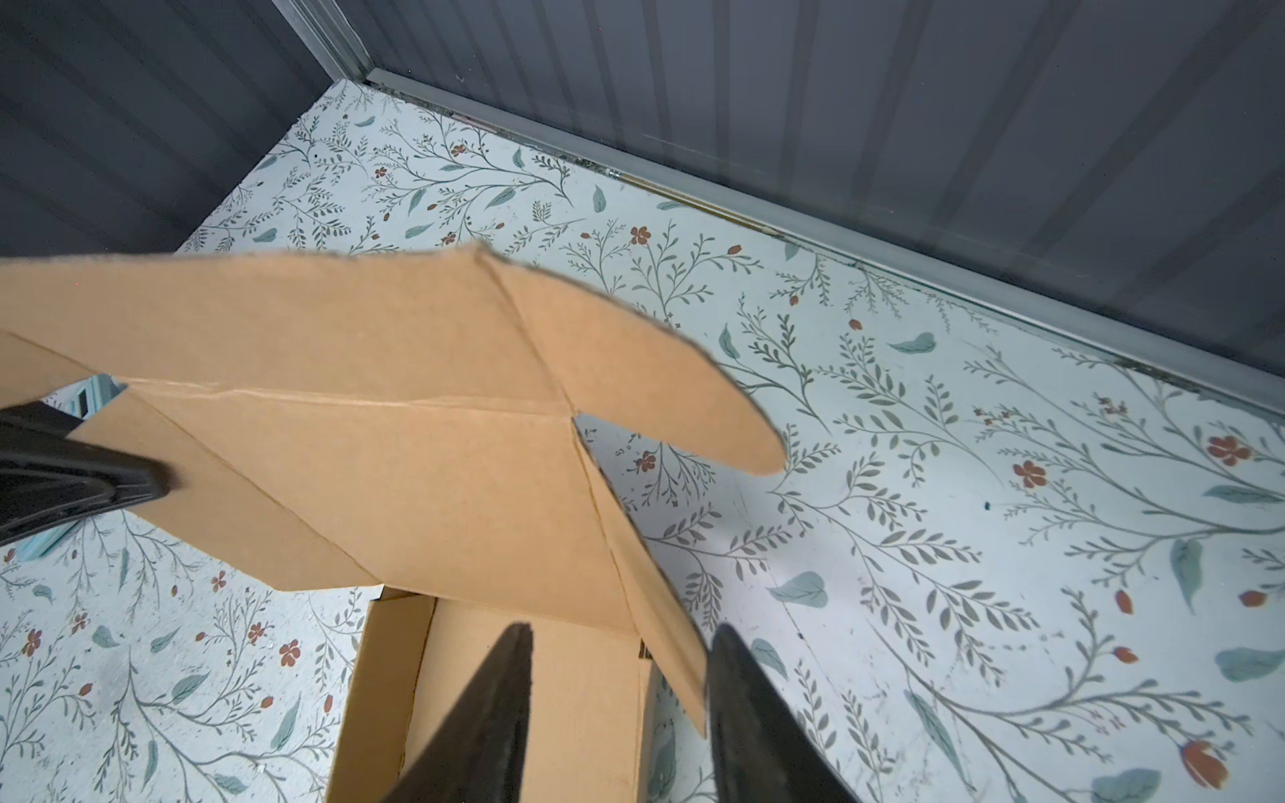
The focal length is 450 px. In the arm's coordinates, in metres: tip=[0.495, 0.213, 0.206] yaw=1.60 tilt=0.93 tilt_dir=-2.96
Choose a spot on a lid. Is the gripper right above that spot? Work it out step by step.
Lid: pixel (417, 472)
Going straight down, the gripper lands at: (689, 636)
Gap right in the picture ≈ -0.071 m
Gap up in the picture ≈ 0.044 m
Picture right, in the arm's axes = (cos(yaw), sin(yaw)) = (cos(1.60), sin(1.60)) = (-0.029, 1.000)
Picture up, in the arm's axes = (-sin(yaw), cos(yaw)) = (-1.000, -0.029)
Move = gap right × picture right + gap up × picture up = -0.071 × (-0.029, 1.000) + 0.044 × (-1.000, -0.029) = (-0.042, -0.072) m
Goal = tip + move = (0.495, 0.213) + (-0.042, -0.072) = (0.453, 0.141) m
Distance to move = √((-0.042)² + (-0.072)²) = 0.083 m
Lined up (within 0.02 m)? 0.083 ≥ 0.02, so no
